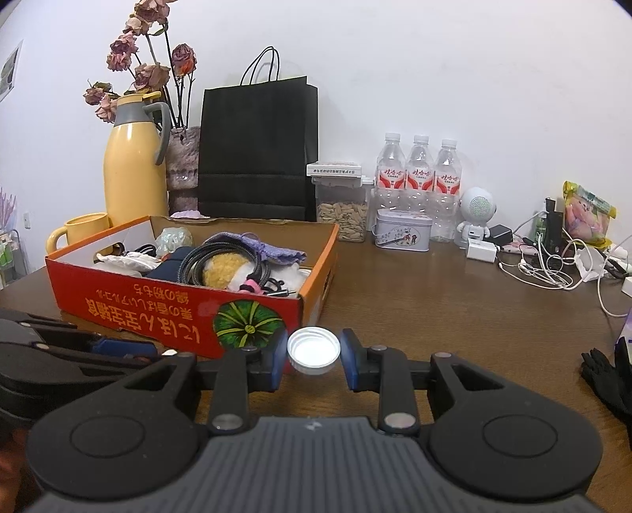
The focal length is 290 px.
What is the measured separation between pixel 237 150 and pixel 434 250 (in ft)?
1.485

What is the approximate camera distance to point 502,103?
1.665 feet

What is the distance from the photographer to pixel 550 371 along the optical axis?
0.204 m

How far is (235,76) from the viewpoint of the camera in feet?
2.021

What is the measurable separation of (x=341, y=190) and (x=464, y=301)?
1.012ft

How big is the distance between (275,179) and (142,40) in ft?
2.292

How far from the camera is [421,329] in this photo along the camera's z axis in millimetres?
289

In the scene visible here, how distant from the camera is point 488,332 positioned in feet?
0.911

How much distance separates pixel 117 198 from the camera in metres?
0.471

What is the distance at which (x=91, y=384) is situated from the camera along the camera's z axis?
0.271ft

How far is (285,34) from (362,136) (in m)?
0.329

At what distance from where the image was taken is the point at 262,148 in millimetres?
558

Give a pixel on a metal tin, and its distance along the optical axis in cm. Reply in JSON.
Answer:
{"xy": [402, 235], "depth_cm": 53.1}

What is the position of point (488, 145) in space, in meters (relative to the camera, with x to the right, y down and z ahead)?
(0.398, -0.271, 0.553)

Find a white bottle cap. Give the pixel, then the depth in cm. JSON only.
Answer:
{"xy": [314, 350], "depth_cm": 13.1}

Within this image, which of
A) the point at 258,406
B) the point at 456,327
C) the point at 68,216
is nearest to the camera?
the point at 258,406

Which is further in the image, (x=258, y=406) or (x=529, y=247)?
(x=529, y=247)

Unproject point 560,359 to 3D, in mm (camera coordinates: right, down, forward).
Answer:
(258, 101, 217)

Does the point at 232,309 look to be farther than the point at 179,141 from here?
No

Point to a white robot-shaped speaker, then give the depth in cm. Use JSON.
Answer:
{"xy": [478, 215], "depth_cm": 55.2}
